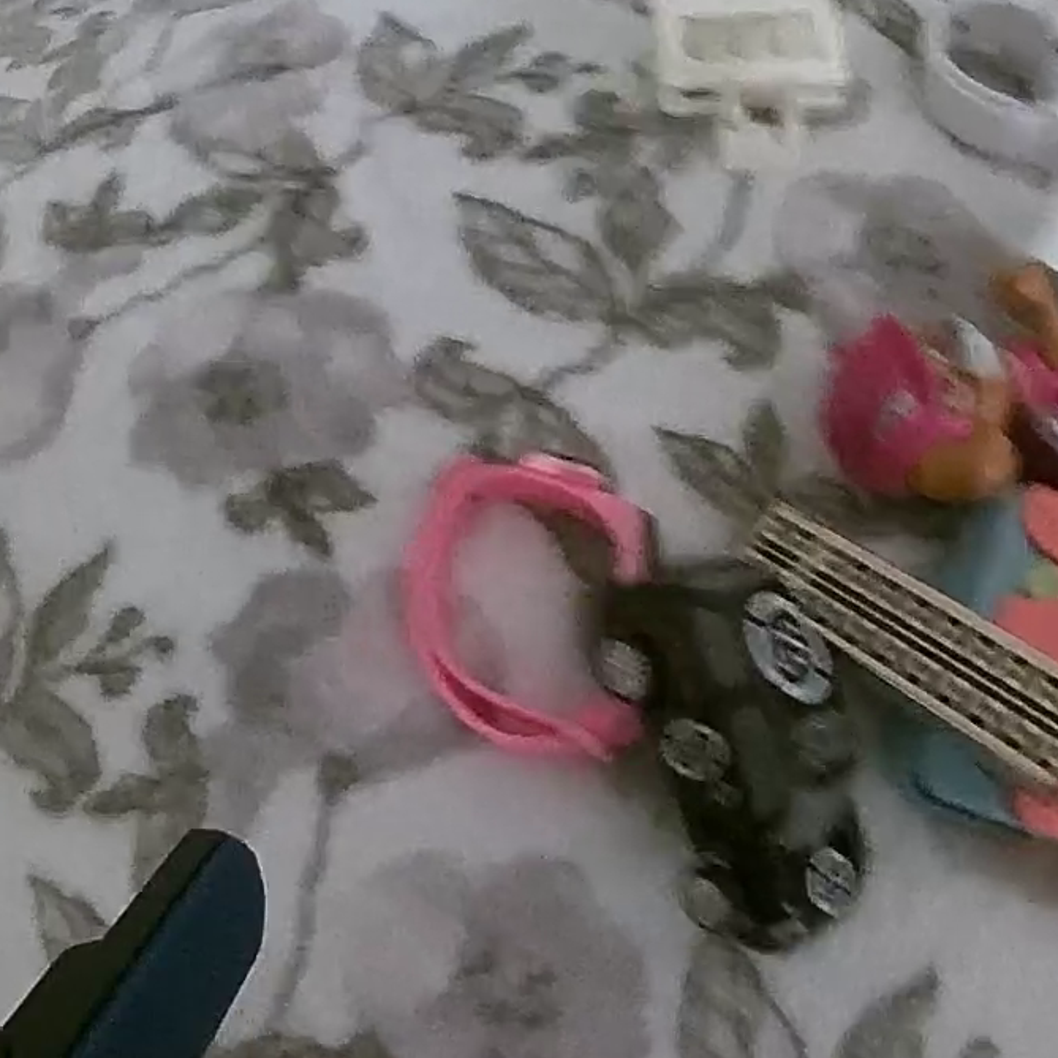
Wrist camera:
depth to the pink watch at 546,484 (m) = 0.198
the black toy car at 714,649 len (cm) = 7.0
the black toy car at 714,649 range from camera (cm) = 16.3
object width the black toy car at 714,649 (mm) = 32
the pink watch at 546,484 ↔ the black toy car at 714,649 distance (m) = 0.057
